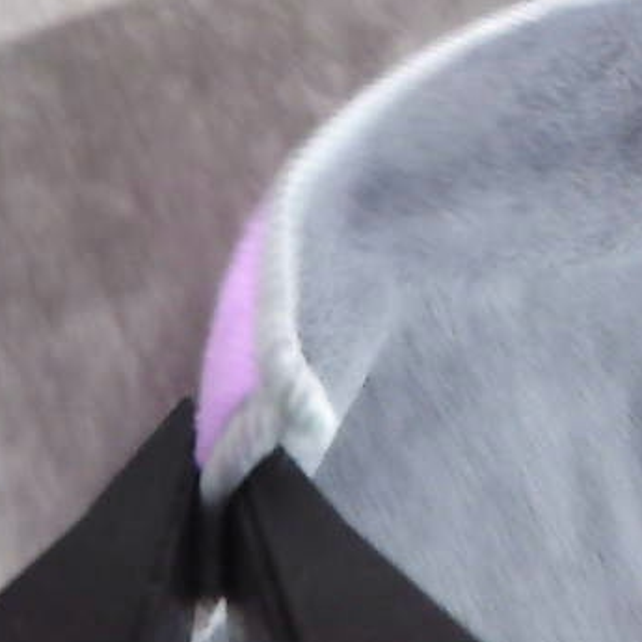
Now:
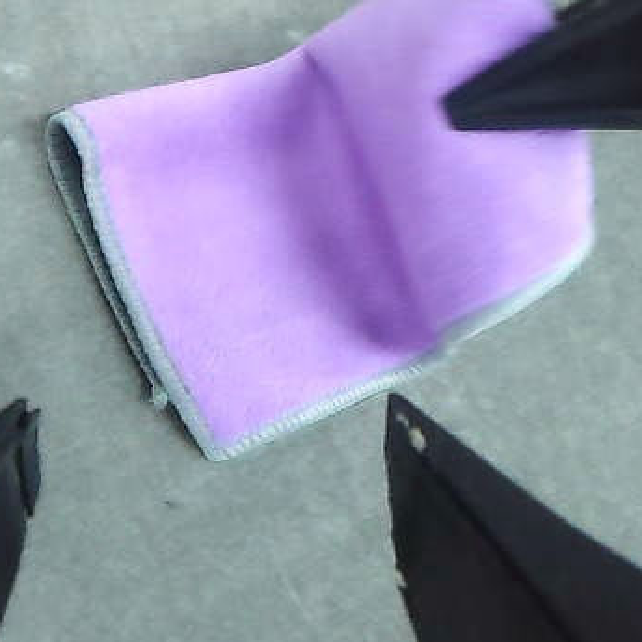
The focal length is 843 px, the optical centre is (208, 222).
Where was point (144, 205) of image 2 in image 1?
out of view
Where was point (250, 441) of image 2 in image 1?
out of view
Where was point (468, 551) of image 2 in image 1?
on the gripper
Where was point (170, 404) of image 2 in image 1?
out of view
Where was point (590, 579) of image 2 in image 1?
on the gripper
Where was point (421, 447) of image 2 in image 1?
on the gripper
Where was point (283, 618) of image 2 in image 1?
out of view
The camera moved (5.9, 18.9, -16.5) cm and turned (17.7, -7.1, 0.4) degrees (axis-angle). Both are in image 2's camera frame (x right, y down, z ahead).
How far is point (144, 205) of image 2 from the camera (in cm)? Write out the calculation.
Same point in image 1: out of view, so can't triangulate
Depth by eye ≈ 28.3 cm
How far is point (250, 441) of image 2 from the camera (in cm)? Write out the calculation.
Same point in image 1: out of view, so can't triangulate
Depth by eye ≈ 27.6 cm
